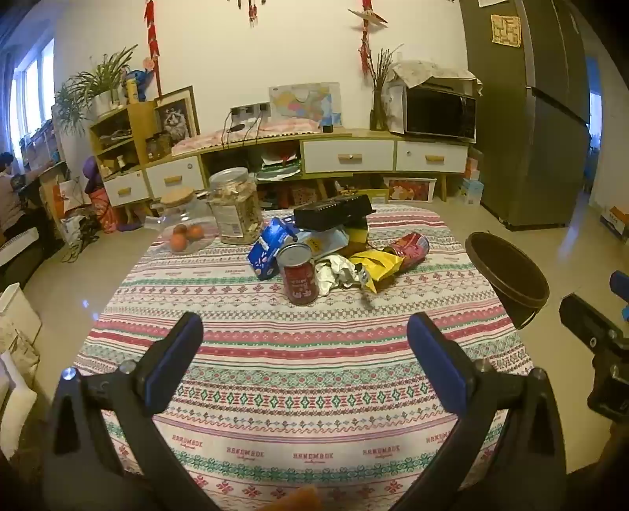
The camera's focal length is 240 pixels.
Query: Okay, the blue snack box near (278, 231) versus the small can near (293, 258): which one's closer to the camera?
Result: The small can.
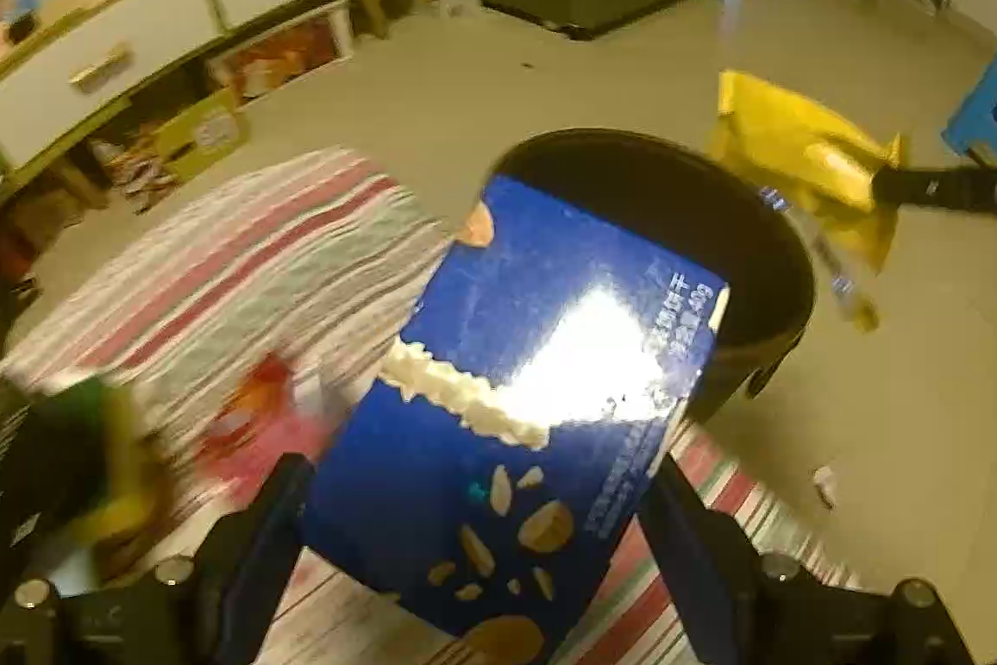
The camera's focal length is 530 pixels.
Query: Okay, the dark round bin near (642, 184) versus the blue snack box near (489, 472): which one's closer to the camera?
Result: The blue snack box.
